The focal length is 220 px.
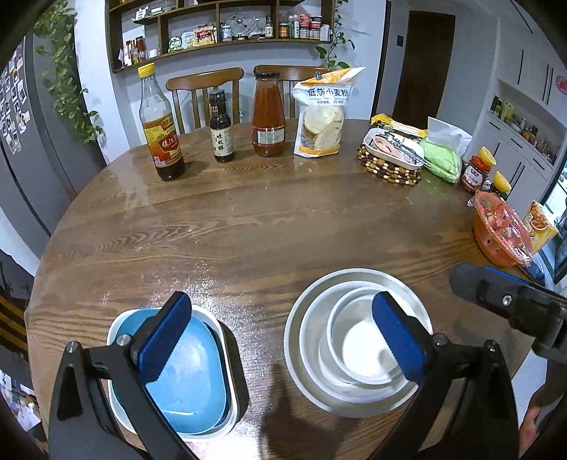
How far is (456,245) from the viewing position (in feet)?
0.979

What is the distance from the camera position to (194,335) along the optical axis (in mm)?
187

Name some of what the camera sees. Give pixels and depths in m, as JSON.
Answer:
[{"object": "white tray", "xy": [393, 155], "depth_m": 0.397}, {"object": "white squarish dish", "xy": [231, 384], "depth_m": 0.153}]

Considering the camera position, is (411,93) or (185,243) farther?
(411,93)

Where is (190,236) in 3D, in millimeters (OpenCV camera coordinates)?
(-138, 8, 301)

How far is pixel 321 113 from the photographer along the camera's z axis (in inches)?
15.11

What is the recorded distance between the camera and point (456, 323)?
20.7cm

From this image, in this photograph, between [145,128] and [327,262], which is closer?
[327,262]

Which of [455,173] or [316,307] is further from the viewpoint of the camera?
[455,173]

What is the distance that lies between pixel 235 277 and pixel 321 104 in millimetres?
361

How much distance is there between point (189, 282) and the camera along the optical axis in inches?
9.90

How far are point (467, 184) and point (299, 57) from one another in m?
1.210

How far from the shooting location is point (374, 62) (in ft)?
3.629

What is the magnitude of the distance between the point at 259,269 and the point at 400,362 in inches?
8.40

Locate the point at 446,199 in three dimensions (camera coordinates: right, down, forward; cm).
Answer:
(36.3, -7.1, 38.5)

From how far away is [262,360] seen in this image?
0.194 m

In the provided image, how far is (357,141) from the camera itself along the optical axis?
0.535 meters

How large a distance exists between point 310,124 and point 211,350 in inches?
16.12
